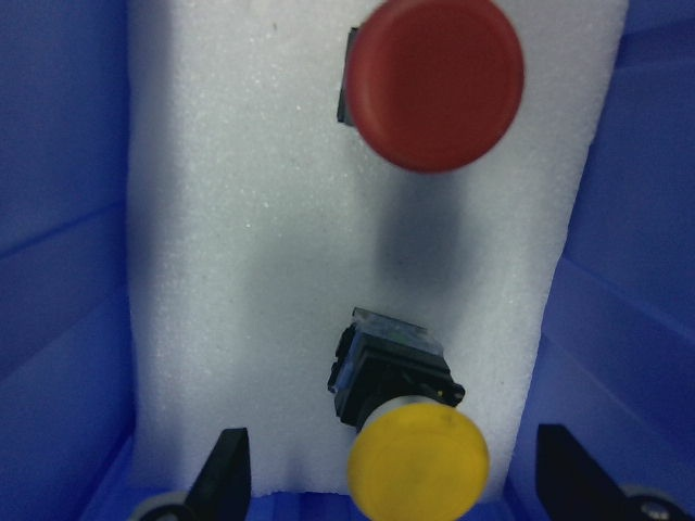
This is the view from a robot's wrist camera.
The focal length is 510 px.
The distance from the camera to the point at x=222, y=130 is 19.9 cm.
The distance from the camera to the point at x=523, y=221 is 21.5 cm.
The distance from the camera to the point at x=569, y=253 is 20.9 cm.
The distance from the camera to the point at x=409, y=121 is 10.7 cm.
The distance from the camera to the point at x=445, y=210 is 21.3 cm.
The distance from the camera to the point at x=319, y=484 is 24.7 cm.
